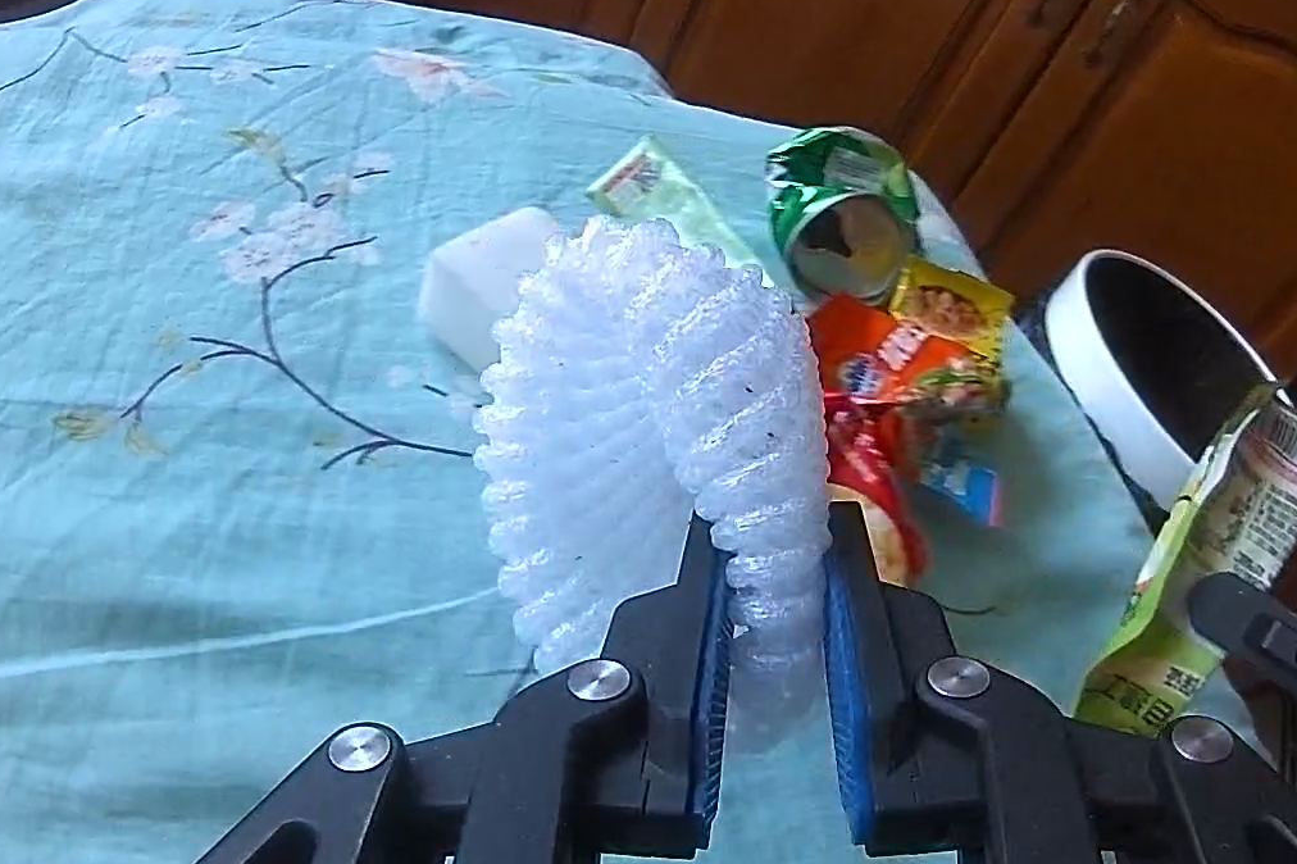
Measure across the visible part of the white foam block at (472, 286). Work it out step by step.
Real span ≈ 5.0 cm
Edges: (445, 345), (508, 214)
Span in the image = √((508 − 445)² + (345 − 214)²) = 145 px
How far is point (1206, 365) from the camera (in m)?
0.517
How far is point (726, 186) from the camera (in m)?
0.407
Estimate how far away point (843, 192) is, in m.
0.349
